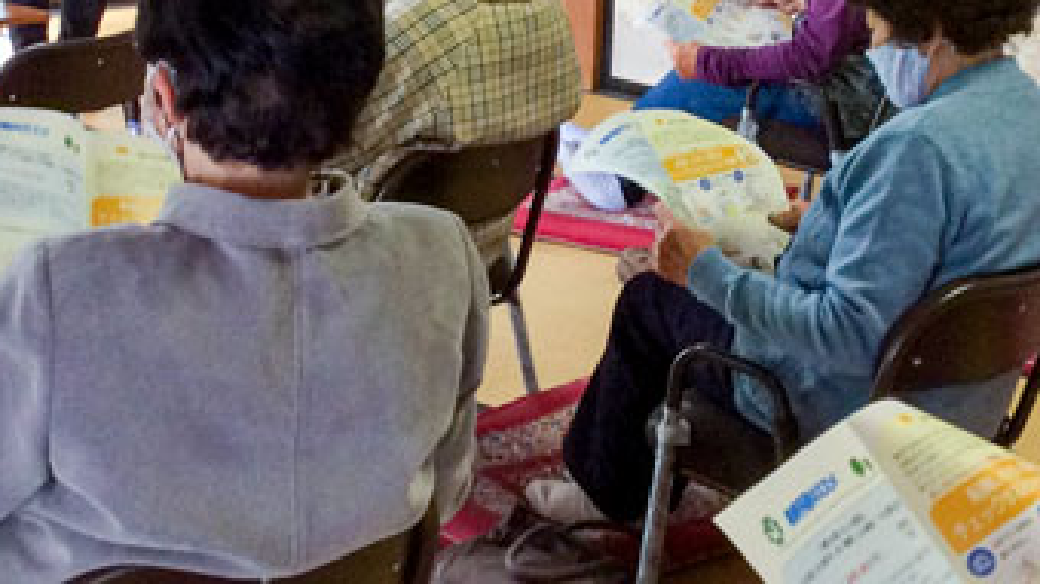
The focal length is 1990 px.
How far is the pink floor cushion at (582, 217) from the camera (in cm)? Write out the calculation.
Opposite edges: (524, 207), (651, 241)
True span ~ 33.0 cm
Apparent span = sqrt((651 - 524)**2 + (241 - 207)**2) = 131 px
Depth = focal length * true span / apparent span = 1990 * 33.0 / 131 = 501.3 cm
